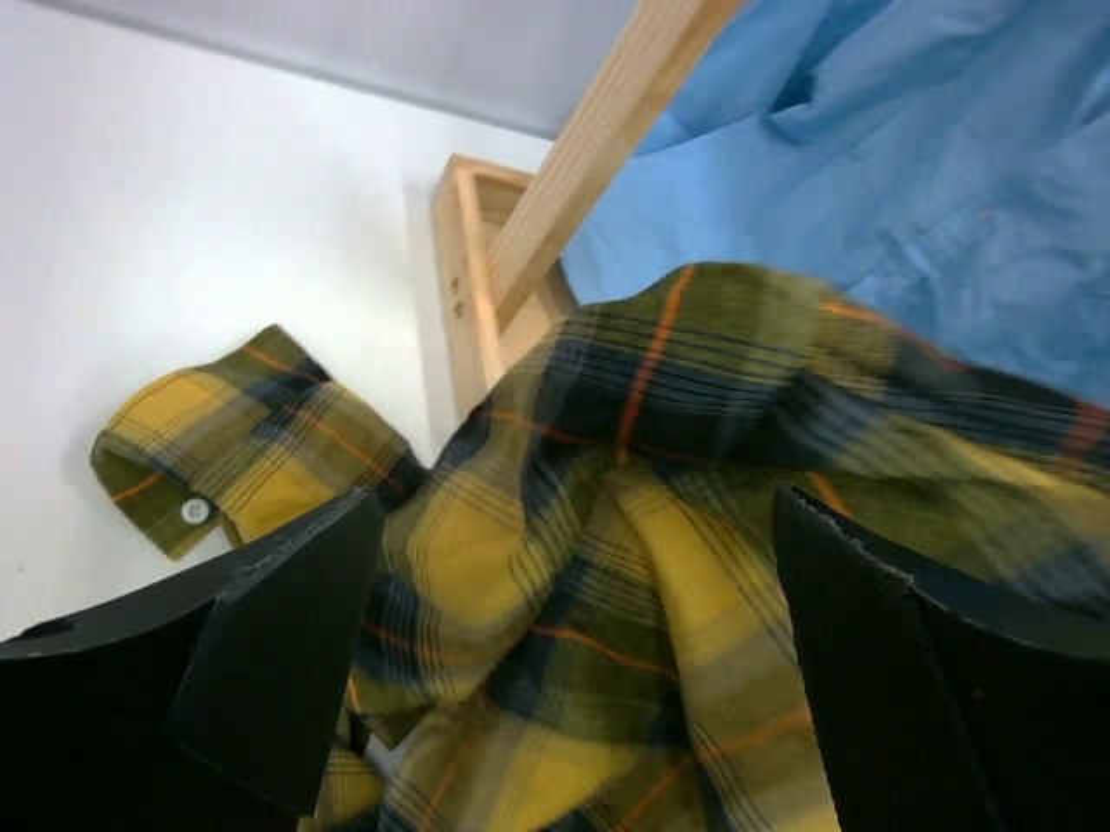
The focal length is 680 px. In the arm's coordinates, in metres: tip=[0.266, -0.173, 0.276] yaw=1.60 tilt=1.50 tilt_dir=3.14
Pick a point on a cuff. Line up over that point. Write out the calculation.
Cuff: pixel (226, 451)
Going straight down, the gripper lands at: (374, 681)
Gap right in the image: about -0.083 m
Gap up in the image: about 0.103 m
Image right, in the arm's axes = (cos(yaw), sin(yaw)) = (cos(1.60), sin(1.60)) = (-0.029, 1.000)
Image up, in the arm's axes = (-sin(yaw), cos(yaw)) = (-1.000, -0.029)
Move = gap right * image right + gap up * image up = -0.083 * (-0.029, 1.000) + 0.103 * (-1.000, -0.029) = (-0.101, -0.086) m
Goal = tip + move = (0.266, -0.173) + (-0.101, -0.086) = (0.165, -0.259) m
Distance to move = sqrt((-0.101)^2 + (-0.086)^2) = 0.133 m
Already lined up (within 0.02 m)? 0.133 >= 0.02, so no
